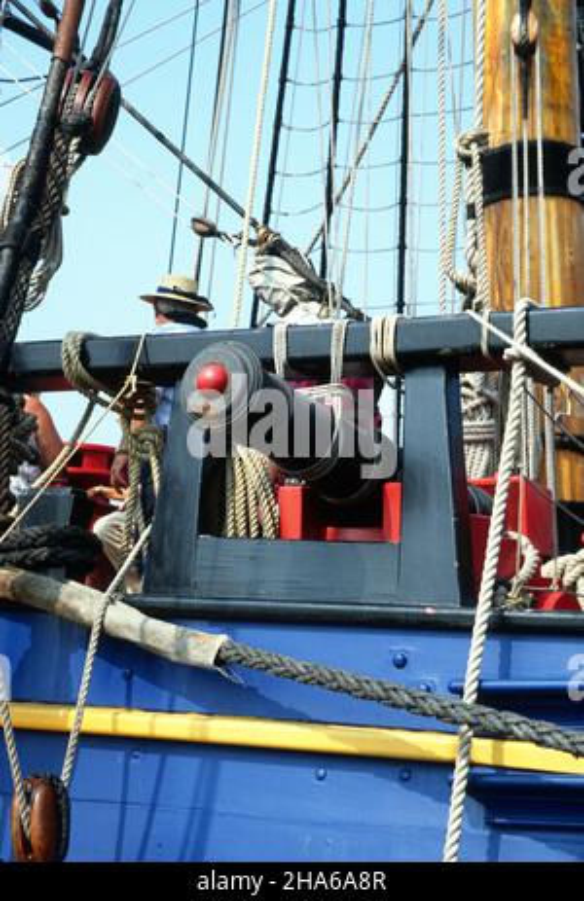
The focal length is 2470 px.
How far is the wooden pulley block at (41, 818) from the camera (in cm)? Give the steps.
Endpoints: (40, 774), (40, 862)
Physical span ~ 18.4 cm
Apparent span = 862 - 774 = 88 px
Distance from the camera = focal length * physical span / apparent span = 2470 * 18.4 / 88 = 516.5 cm
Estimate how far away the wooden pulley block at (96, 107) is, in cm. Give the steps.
Endpoints: (106, 70), (83, 157)
Physical span ~ 24.6 cm
Apparent span = sqrt((106 - 83)**2 + (157 - 70)**2) = 90 px
Distance from the camera = focal length * physical span / apparent span = 2470 * 24.6 / 90 = 675.1 cm
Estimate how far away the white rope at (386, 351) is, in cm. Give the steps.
Endpoints: (385, 314), (384, 380)
Physical span ~ 14.8 cm
Apparent span = sqrt((385 - 384)**2 + (380 - 314)**2) = 66 px
Distance from the camera = focal length * physical span / apparent span = 2470 * 14.8 / 66 = 553.9 cm
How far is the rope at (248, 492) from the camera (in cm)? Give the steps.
Endpoints: (253, 449), (250, 538)
Physical span ~ 21.6 cm
Apparent span = sqrt((253 - 250)**2 + (538 - 449)**2) = 89 px
Distance from the camera = focal length * physical span / apparent span = 2470 * 21.6 / 89 = 599.5 cm
